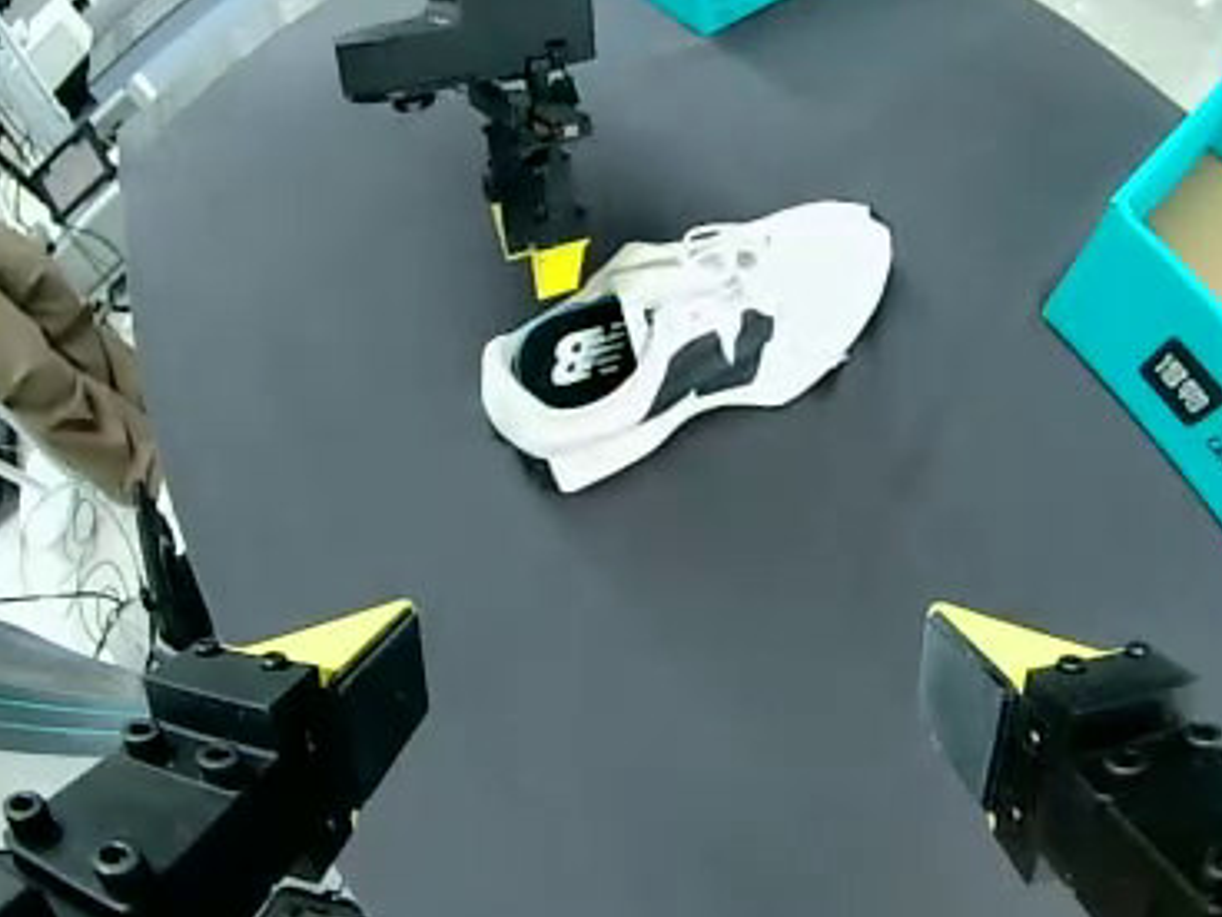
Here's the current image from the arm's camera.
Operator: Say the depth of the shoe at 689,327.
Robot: 395 millimeters
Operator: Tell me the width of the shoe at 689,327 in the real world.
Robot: 112 millimeters
